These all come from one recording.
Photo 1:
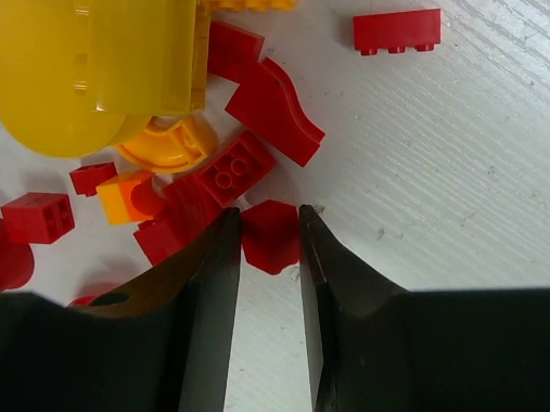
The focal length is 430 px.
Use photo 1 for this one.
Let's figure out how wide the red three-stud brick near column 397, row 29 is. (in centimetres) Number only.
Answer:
1.1
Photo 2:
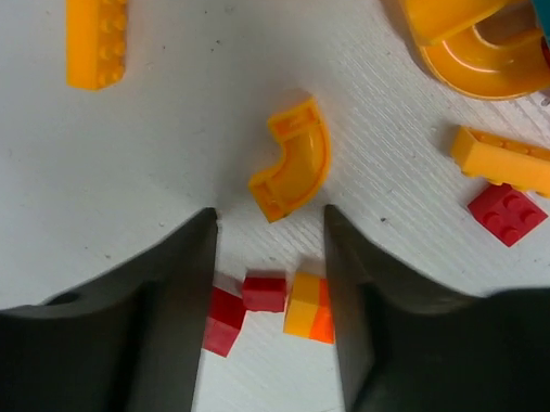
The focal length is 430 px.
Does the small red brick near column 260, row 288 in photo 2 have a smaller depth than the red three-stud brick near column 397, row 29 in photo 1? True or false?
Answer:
false
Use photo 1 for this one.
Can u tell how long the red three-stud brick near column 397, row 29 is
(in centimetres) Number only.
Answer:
2.4
